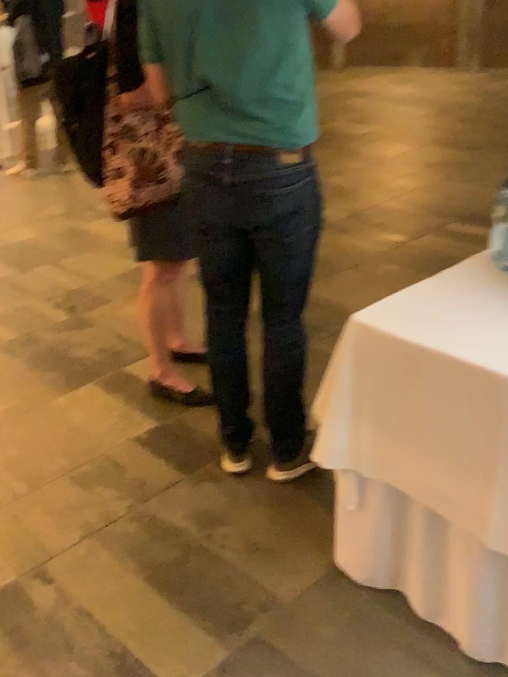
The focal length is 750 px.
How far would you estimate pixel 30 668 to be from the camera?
1.78 m

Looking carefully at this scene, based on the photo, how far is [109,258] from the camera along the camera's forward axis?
13.7ft

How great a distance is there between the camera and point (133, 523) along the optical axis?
7.22 ft

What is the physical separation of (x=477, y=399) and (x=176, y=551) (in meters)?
0.99

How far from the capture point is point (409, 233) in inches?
165

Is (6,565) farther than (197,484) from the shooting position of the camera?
No

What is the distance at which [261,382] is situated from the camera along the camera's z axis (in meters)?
2.27

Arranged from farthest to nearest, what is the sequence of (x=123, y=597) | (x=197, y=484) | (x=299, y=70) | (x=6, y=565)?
(x=197, y=484) > (x=6, y=565) > (x=123, y=597) > (x=299, y=70)

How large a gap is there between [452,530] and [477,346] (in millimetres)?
467

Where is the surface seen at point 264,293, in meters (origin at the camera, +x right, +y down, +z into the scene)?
(0.03, -0.13, 2.17)

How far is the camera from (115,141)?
2.29 metres

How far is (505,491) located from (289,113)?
3.29 ft

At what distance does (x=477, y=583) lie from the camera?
5.53 feet

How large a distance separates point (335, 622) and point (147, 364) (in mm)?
1480

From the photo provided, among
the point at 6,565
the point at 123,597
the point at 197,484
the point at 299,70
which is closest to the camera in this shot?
the point at 299,70

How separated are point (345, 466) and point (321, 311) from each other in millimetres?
514

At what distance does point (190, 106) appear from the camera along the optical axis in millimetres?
2039

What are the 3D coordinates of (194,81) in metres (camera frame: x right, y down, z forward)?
(-0.16, -0.69, 2.00)

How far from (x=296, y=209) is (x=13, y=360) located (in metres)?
1.68

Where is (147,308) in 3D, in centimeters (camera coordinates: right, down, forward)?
(-49, -14, 347)

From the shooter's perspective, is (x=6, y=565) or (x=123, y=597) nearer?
(x=123, y=597)

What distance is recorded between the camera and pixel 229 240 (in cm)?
225
